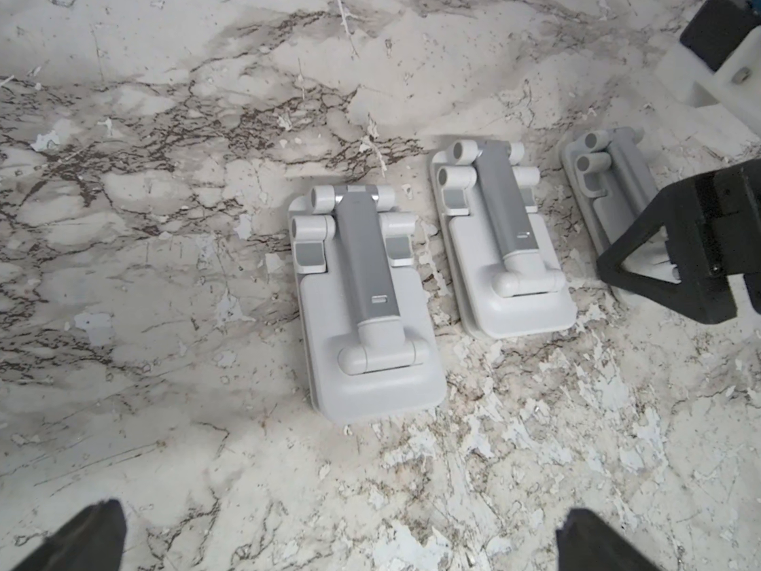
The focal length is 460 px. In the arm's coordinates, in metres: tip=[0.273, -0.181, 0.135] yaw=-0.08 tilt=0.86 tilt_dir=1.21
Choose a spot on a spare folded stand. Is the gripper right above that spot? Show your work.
Spare folded stand: at (362, 310)
Spot straight below the gripper: (249, 479)
Gap right in the image: about 0.045 m
Gap up in the image: about 0.070 m
Image right, in the arm's axes = (cos(yaw), sin(yaw)) = (cos(-0.08), sin(-0.08)) = (0.997, -0.080)
Image up, in the arm's axes = (-sin(yaw), cos(yaw)) = (0.080, 0.997)
Move = gap right * image right + gap up * image up = 0.045 * (0.997, -0.080) + 0.070 * (0.080, 0.997) = (0.050, 0.066) m
Target = tip + move = (0.273, -0.181) + (0.050, 0.066) = (0.323, -0.115) m
Length of the move = sqrt(0.050^2 + 0.066^2) = 0.083 m
Lined up (within 0.02 m)? 0.083 >= 0.02, so no
